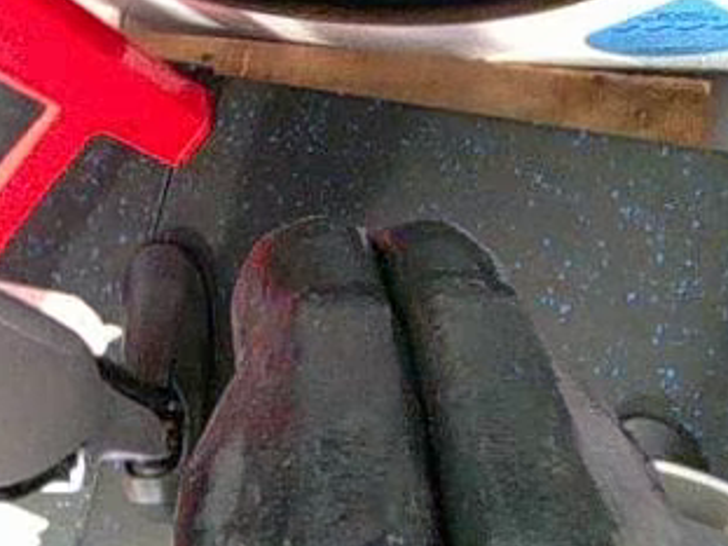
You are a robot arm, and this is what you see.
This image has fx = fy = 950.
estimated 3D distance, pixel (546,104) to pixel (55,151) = 36 cm.
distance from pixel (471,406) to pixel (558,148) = 61 cm.
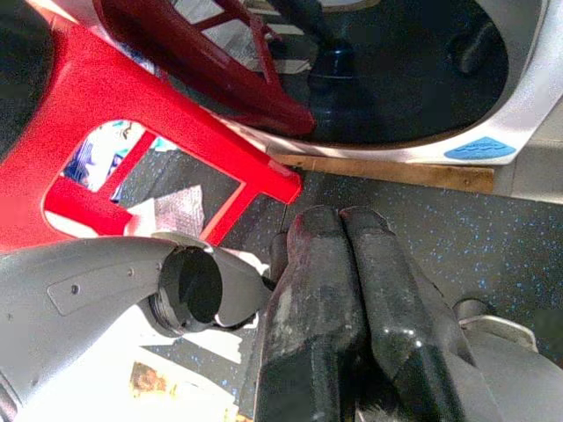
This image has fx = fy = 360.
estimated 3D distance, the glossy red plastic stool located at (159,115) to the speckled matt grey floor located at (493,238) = 54 cm.
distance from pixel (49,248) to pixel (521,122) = 56 cm.
